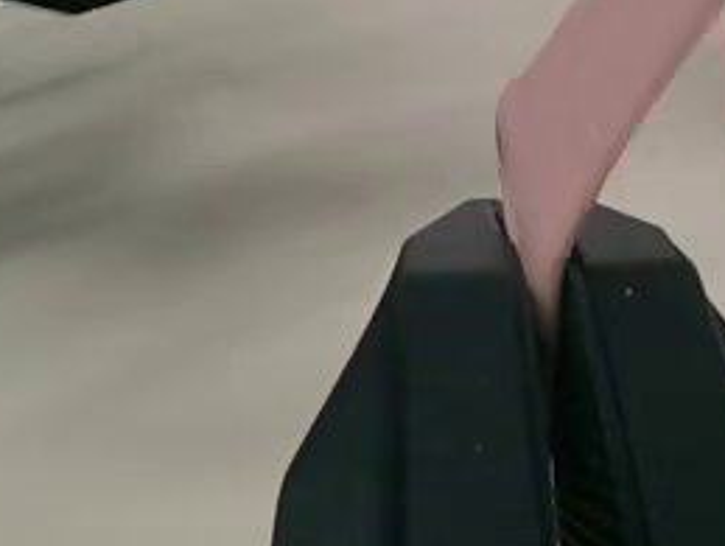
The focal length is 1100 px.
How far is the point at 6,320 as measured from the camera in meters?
0.29

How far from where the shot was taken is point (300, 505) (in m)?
0.07

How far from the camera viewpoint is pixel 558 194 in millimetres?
81

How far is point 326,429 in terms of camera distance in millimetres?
71

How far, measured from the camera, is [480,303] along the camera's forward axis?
74 millimetres

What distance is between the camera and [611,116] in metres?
0.08

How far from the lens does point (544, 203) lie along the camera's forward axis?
3.22 inches

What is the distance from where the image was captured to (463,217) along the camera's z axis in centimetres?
8.5
